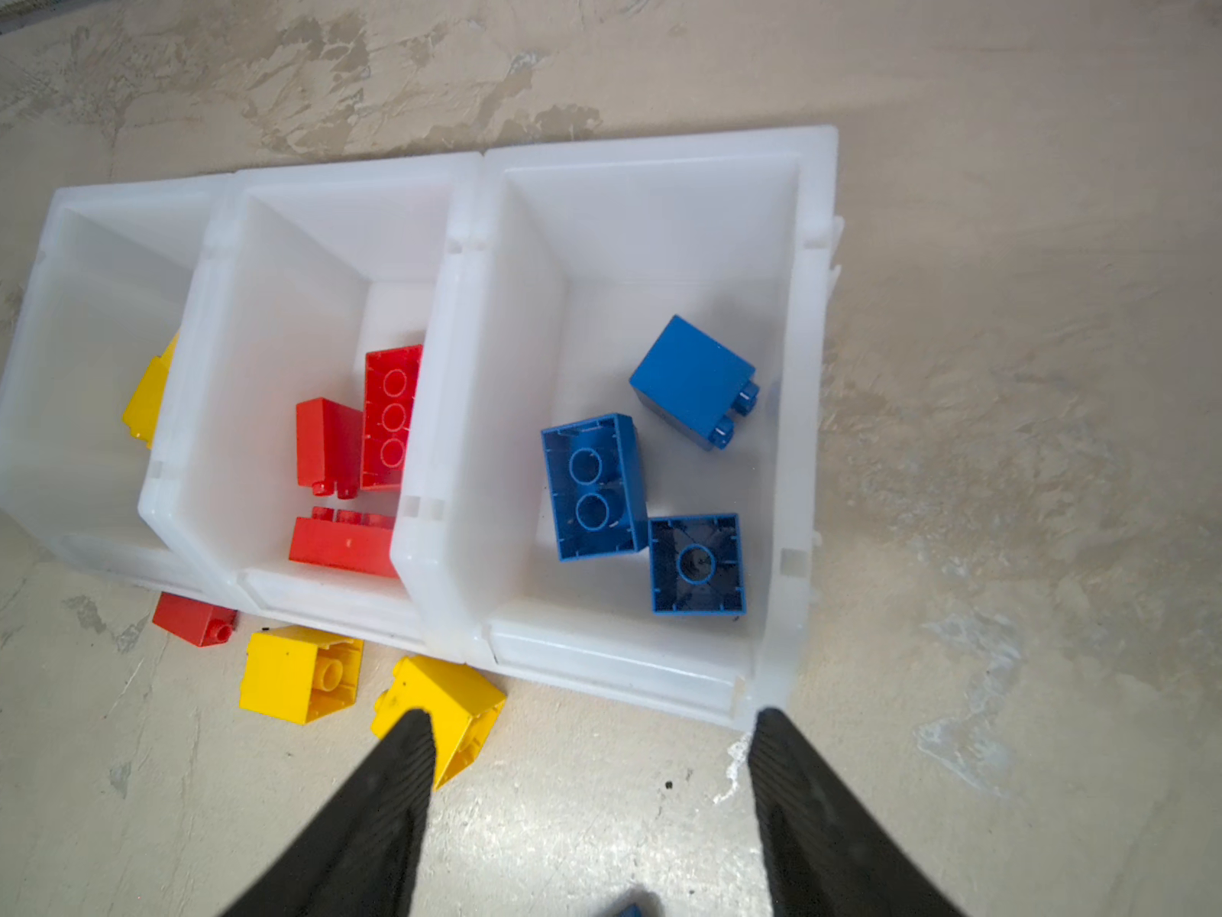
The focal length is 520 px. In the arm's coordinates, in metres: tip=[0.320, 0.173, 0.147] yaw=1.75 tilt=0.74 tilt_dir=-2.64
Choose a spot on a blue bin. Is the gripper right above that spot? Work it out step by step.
Blue bin: pixel (621, 659)
Spot straight below the gripper: (665, 674)
Gap right in the picture ≈ -0.015 m
Gap up in the picture ≈ 0.004 m
Picture right, in the arm's axes = (cos(yaw), sin(yaw)) = (cos(1.75), sin(1.75)) = (-0.178, 0.984)
Picture up, in the arm's axes = (-sin(yaw), cos(yaw)) = (-0.984, -0.178)
Move = gap right * picture right + gap up * picture up = -0.015 * (-0.178, 0.984) + 0.004 * (-0.984, -0.178) = (-0.001, -0.015) m
Target = tip + move = (0.320, 0.173) + (-0.001, -0.015) = (0.319, 0.158) m
Distance to move = sqrt((-0.001)^2 + (-0.015)^2) = 0.015 m
Lined up (within 0.02 m)? 0.015 < 0.02, so yes
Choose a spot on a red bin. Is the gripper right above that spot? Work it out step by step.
Red bin: pixel (319, 595)
Spot straight below the gripper: (665, 674)
Gap right in the picture ≈ -0.148 m
Gap up in the picture ≈ 0.022 m
Picture right, in the arm's axes = (cos(yaw), sin(yaw)) = (cos(1.75), sin(1.75)) = (-0.178, 0.984)
Picture up, in the arm's axes = (-sin(yaw), cos(yaw)) = (-0.984, -0.178)
Move = gap right * picture right + gap up * picture up = -0.148 * (-0.178, 0.984) + 0.022 * (-0.984, -0.178) = (0.005, -0.150) m
Target = tip + move = (0.320, 0.173) + (0.005, -0.150) = (0.325, 0.023) m
Distance to move = sqrt(0.005^2 + (-0.150)^2) = 0.150 m
Lined up (within 0.02 m)? 0.150 >= 0.02, so no
